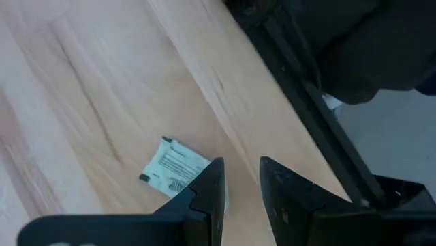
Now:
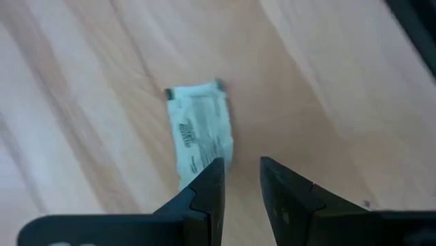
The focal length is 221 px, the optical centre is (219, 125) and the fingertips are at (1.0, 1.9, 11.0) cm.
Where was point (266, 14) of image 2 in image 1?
[203, 95]
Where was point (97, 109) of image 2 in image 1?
[56, 169]
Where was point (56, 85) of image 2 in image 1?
[15, 147]
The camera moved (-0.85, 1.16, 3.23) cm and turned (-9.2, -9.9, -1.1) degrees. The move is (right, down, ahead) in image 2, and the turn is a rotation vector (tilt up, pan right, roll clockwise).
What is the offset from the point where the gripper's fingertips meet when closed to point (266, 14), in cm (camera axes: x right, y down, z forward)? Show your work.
In image 1: (203, 95)
Lens distortion: small
Corrected for the turn = (203, 95) rotated by (9.2, 9.9, 1.1) degrees = (242, 58)
Disparity in y = 58 - 14 = 44 px
Pixels from centre = 58 - 125 = -67 px
Depth = (focal length · move down - pixels from centre · move ahead) / disparity = (221 · 1.16 - (-67) · 3.23) / 44 = (256.36 - (-216.41)) / 44 = 472.77 / 44 = 10.7 cm
Right of the camera = (x - centre x) · depth / focal length = (266 - 219) · 10.7 / 221 = 2.3 cm
Down from the camera = (y - centre y) · depth / focal length = (14 - 125) · 10.7 / 221 = -5.4 cm
From the fingertips = (right, down, depth) - fingertips = (2.3, -5.4, 10.7) - (1.0, 1.9, 11.0) = (1.3, -7.3, -0.3) cm
If I closed now, would that point be between the fingertips? no
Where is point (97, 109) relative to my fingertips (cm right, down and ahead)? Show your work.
In image 1: (56, 169)
Lens distortion: small
Corrected for the turn = (56, 169) rotated by (9.2, 9.9, 1.1) degrees = (110, 128)
Disparity in y = 128 - 109 = 19 px
Pixels from centre = 128 - 125 = 3 px
Depth = (focal length · move down - pixels from centre · move ahead) / disparity = (221 · 1.16 - 3 · 3.23) / 19 = (256.36 - 9.69) / 19 = 246.67 / 19 = 13.0 cm
Right of the camera = (x - centre x) · depth / focal length = (97 - 219) · 13.0 / 221 = -7.2 cm
Down from the camera = (y - centre y) · depth / focal length = (109 - 125) · 13.0 / 221 = -0.9 cm
From the fingertips = (right, down, depth) - fingertips = (-7.2, -0.9, 13.0) - (1.0, 1.9, 11.0) = (-8.2, -2.8, 2.0) cm
If I closed now, would that point be between the fingertips? no
